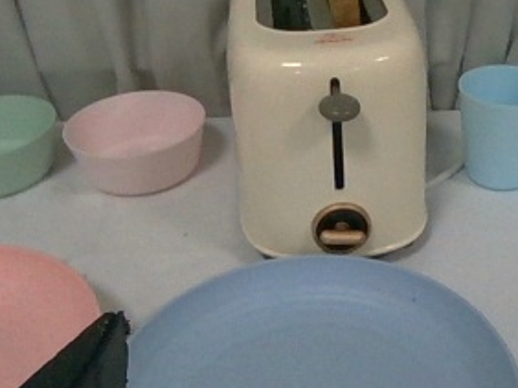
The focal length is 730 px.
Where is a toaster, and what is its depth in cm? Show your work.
Location: (326, 96)
Endpoints: (232, 110), (425, 106)
Size in pixels = √((425 - 232)² + (110 - 106)²) = 193 px
Real size ≈ 12.5 cm
Depth = focal length × real size / size in pixels = 730 × 12.5 / 193 = 47.3 cm
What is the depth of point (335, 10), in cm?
50.0
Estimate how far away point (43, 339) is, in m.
0.46
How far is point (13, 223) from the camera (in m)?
0.58
